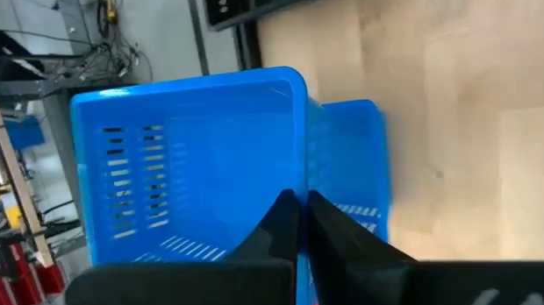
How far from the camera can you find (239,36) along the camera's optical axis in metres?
0.29

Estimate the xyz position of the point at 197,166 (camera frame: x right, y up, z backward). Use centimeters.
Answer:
(-5.2, -1.0, -20.2)

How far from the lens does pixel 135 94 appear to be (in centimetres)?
13.7

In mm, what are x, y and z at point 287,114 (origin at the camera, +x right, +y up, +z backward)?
(9, 22, -166)

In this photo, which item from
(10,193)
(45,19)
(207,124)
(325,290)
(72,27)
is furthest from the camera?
(45,19)

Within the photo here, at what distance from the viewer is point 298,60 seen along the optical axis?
0.28 metres

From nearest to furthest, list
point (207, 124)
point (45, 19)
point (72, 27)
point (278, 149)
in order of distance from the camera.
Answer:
point (278, 149) → point (207, 124) → point (72, 27) → point (45, 19)

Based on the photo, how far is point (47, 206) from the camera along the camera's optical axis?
2.79m

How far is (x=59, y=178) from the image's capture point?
2647 mm

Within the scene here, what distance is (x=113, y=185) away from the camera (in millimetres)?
184

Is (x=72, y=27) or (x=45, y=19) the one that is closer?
(x=72, y=27)

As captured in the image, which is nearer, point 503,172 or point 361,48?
point 503,172

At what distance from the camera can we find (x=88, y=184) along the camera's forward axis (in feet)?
0.56

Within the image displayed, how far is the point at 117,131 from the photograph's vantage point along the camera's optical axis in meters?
0.18

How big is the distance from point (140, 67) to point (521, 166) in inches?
88.85

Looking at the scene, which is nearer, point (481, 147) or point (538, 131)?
point (538, 131)

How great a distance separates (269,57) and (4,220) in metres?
2.44

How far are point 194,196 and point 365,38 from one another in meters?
0.19

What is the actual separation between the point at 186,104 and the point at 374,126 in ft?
0.50

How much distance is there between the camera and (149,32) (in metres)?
1.88

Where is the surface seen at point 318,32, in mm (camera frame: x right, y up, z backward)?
(43, 110, -261)

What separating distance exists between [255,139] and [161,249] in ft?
0.34

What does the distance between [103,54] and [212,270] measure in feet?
8.94
